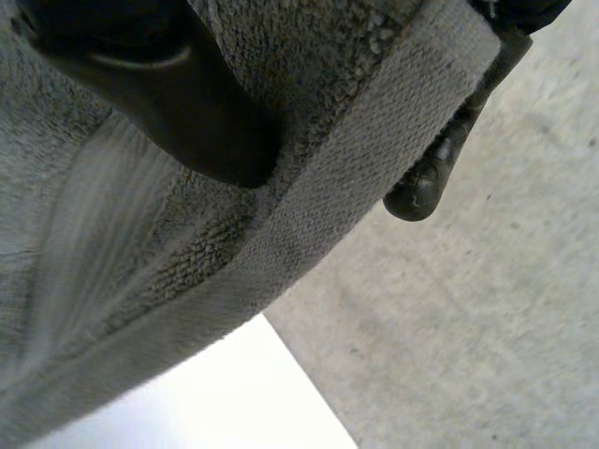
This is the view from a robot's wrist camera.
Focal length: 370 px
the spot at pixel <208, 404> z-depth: 48.8cm
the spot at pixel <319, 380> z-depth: 68.6cm
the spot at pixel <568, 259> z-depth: 53.7cm
